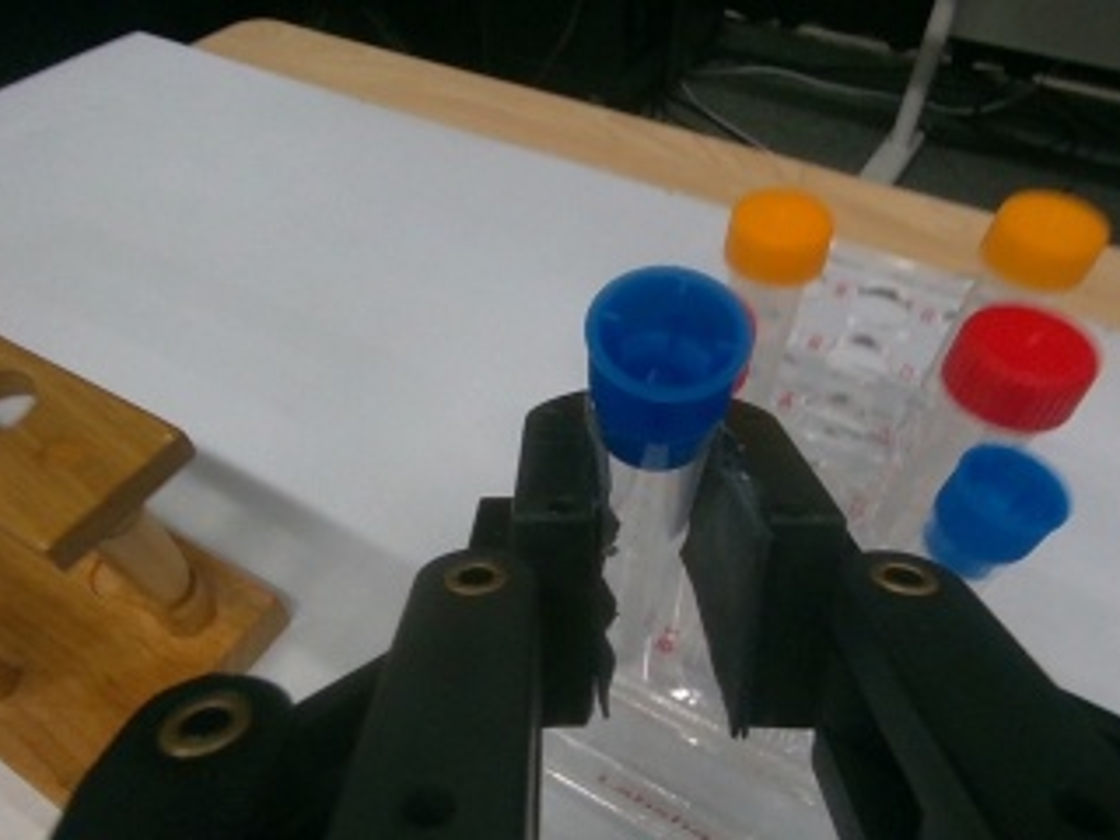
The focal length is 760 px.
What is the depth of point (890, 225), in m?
0.40
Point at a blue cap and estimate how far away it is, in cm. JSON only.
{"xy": [666, 320], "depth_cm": 7.8}
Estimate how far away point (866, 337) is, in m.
0.21
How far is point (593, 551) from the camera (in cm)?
7.6
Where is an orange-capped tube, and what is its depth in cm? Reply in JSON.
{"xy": [778, 236], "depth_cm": 15.1}
